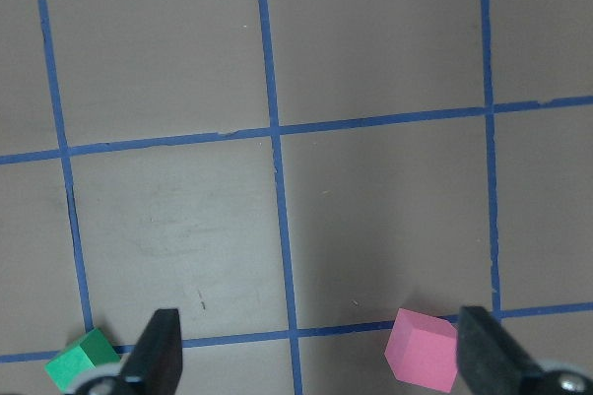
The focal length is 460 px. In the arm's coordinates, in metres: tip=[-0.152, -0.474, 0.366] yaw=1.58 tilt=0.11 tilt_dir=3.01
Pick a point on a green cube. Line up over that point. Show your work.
Green cube: pixel (91, 351)
Where the gripper would land: (298, 207)
Gap right in the picture ≈ -0.230 m
Gap up in the picture ≈ -0.151 m
Picture right, in the arm's axes = (cos(yaw), sin(yaw)) = (cos(1.58), sin(1.58)) = (-0.009, 1.000)
Picture up, in the arm's axes = (-sin(yaw), cos(yaw)) = (-1.000, -0.009)
Move = gap right * picture right + gap up * picture up = -0.230 * (-0.009, 1.000) + (-0.151) * (-1.000, -0.009) = (0.153, -0.229) m
Goal = tip + move = (-0.152, -0.474) + (0.153, -0.229) = (0.001, -0.703) m
Distance to move = sqrt(0.153^2 + (-0.229)^2) = 0.275 m
Lined up before moving (within 0.02 m)? 0.275 >= 0.02, so no
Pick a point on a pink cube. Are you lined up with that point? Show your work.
Pink cube: pixel (421, 349)
Where the gripper would land: (298, 207)
Gap right in the picture ≈ 0.121 m
Gap up in the picture ≈ -0.140 m
Picture right, in the arm's axes = (cos(yaw), sin(yaw)) = (cos(1.58), sin(1.58)) = (-0.009, 1.000)
Picture up, in the arm's axes = (-sin(yaw), cos(yaw)) = (-1.000, -0.009)
Move = gap right * picture right + gap up * picture up = 0.121 * (-0.009, 1.000) + (-0.140) * (-1.000, -0.009) = (0.139, 0.122) m
Goal = tip + move = (-0.152, -0.474) + (0.139, 0.122) = (-0.013, -0.352) m
Distance to move = sqrt(0.139^2 + 0.122^2) = 0.185 m
Lined up (within 0.02 m)? 0.185 >= 0.02, so no
